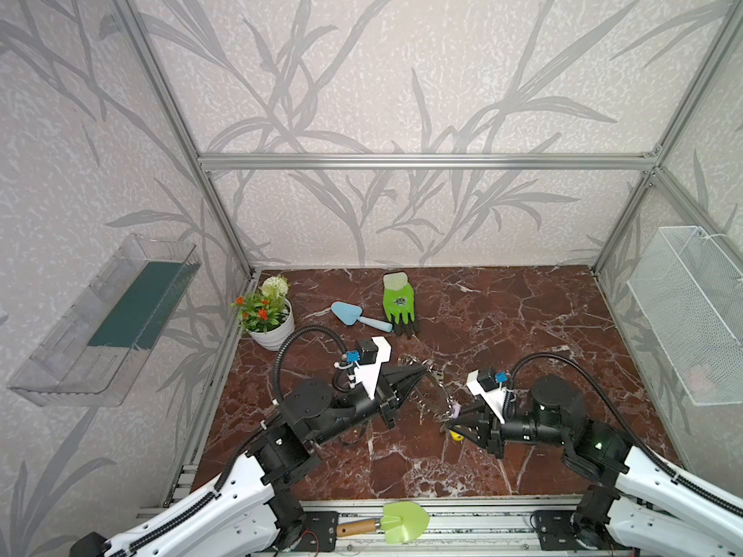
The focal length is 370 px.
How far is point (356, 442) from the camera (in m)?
0.873
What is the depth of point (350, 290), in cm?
117.8
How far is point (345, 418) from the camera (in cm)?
55.8
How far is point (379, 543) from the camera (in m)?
0.740
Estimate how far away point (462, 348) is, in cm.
103.7
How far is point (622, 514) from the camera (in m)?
0.632
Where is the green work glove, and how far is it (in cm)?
(399, 297), 113.8 cm
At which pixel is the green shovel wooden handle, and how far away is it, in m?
(400, 522), 0.751 m
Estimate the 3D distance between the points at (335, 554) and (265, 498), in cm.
32.3
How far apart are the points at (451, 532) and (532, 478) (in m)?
0.215
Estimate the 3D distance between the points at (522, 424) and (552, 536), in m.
0.319
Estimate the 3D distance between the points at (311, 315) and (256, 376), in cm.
23.5
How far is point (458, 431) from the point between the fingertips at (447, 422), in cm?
2.6
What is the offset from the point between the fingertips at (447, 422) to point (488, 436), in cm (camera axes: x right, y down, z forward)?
6.5, 0.6, -5.0
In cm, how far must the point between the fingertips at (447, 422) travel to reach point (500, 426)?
10.9
